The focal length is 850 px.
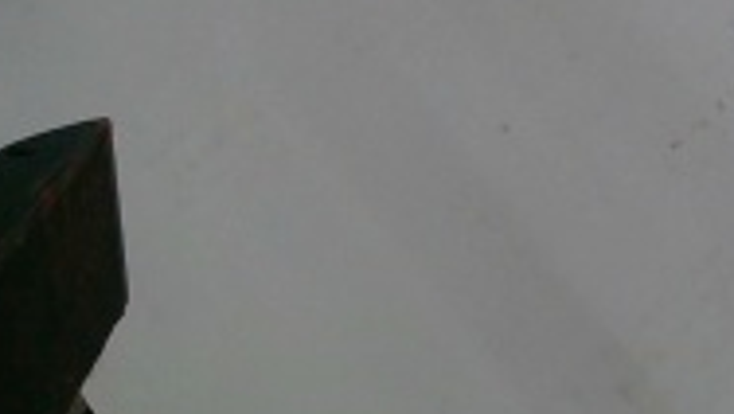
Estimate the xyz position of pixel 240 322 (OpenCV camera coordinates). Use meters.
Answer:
(-0.040, 0.036, 0.276)

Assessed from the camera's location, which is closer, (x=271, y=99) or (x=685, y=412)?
(x=685, y=412)

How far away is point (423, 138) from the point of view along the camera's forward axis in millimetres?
277

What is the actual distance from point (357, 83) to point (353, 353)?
8.7 centimetres

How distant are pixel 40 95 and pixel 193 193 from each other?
6.6cm

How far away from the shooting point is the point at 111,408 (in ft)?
0.908

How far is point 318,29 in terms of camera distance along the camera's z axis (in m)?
0.287

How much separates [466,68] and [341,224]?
0.066 metres

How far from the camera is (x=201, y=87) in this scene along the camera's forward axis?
0.948ft

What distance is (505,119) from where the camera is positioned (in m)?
0.275

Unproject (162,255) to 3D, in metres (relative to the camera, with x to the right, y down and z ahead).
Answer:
(-0.066, 0.015, 0.282)

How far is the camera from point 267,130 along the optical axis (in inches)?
11.17

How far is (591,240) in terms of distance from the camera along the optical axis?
26.6 cm

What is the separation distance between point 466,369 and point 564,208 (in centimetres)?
5.8

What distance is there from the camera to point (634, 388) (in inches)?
10.16

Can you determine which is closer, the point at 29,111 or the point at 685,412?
the point at 685,412

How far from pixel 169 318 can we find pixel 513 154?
122 mm

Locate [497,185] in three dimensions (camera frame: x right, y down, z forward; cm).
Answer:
(4.2, -0.7, 27.2)

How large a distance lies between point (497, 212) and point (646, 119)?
0.057m

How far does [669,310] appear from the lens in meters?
0.260
